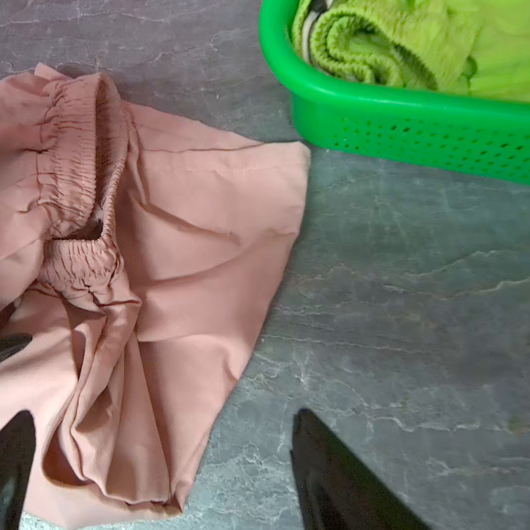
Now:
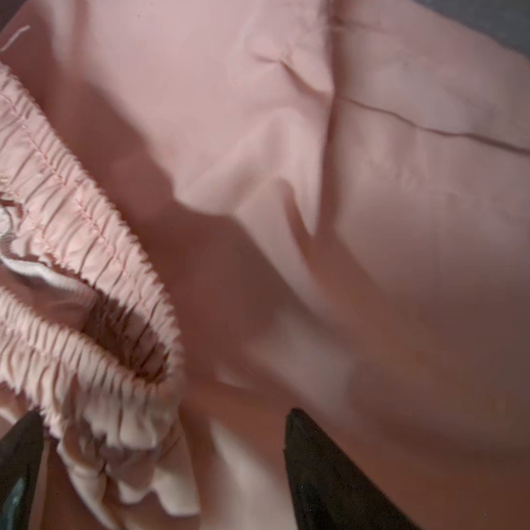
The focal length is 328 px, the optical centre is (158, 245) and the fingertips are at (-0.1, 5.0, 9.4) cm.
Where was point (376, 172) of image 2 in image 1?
[162, 172]
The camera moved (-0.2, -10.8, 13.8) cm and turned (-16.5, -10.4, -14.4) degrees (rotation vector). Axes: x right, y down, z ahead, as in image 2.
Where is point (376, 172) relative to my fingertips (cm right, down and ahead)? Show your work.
Same point in image 1: (162, 172)
Lens distortion: small
Corrected for the turn = (162, 172) rotated by (16.5, 10.4, 14.4) degrees = (260, 72)
Parallax in x = 260 − 376 = -116 px
Pixels from centre = 260 − 158 = 102 px
Depth = (focal length × move right − pixels from centre × move ahead) / parallax = (328 × (-0.2) − 102 × 13.8) / (-116) = (-65.6 − 1407.6) / (-116) = -1473.2 / (-116) = 12.7 cm
Right of the camera ≈ 8.5 cm
Down from the camera ≈ -2.7 cm
Offset = (right, down, depth) − fingertips = (8.5, -2.7, 12.7) − (-0.1, 5.0, 9.4) = (8.6, -7.7, 3.3) cm
Between the fingers? no
